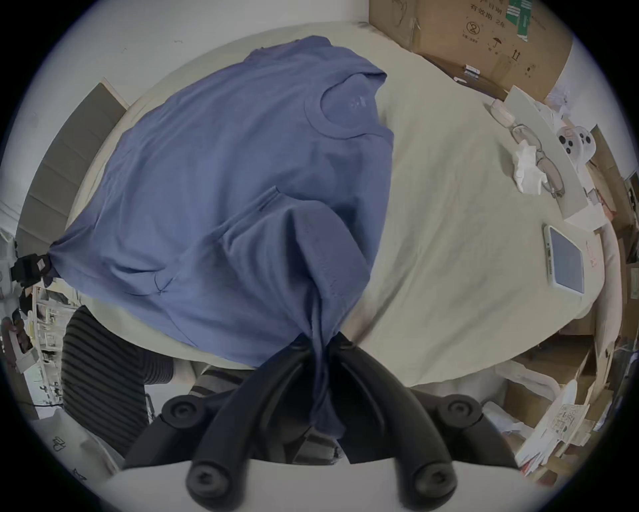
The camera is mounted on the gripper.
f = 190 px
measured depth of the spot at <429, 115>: 15.7 cm
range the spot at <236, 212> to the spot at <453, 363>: 22.0 cm
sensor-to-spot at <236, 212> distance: 14.6 cm
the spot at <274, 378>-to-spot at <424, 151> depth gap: 8.1 cm
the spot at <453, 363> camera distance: 11.2 cm
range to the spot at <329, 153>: 14.6 cm
